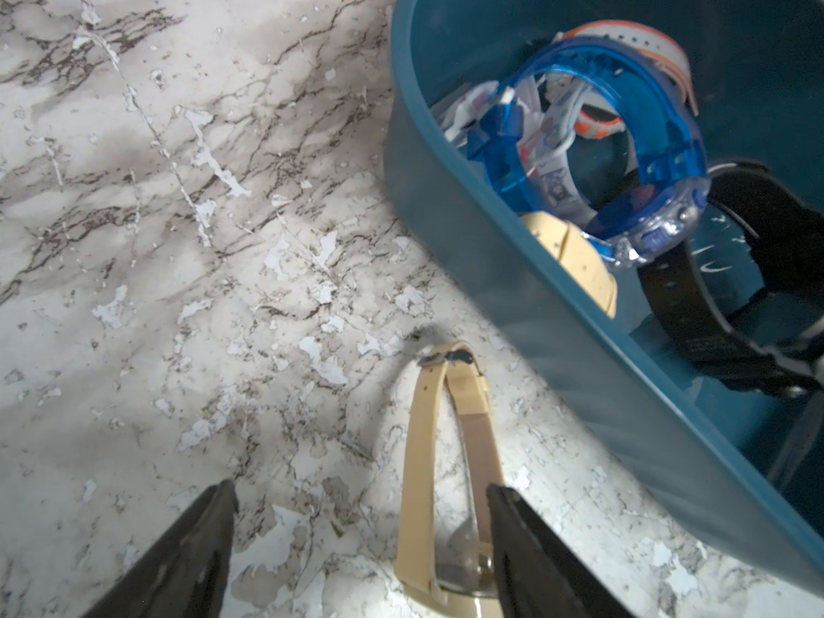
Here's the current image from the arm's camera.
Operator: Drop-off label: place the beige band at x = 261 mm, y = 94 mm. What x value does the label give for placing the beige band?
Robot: 261 mm
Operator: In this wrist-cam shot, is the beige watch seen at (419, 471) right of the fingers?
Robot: yep
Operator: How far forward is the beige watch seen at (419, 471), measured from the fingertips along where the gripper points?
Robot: ~0.8 inches
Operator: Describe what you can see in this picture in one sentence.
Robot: A beige strap-like loop stands on a worn, marble-patterned surface between two dark gripper fingers, beside a teal bin holding several watches and bands, including a shiny translucent blue one.
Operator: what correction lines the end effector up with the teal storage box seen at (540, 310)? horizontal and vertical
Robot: 2.1 inches right; 1.3 inches up
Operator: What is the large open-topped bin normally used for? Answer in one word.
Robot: Storage
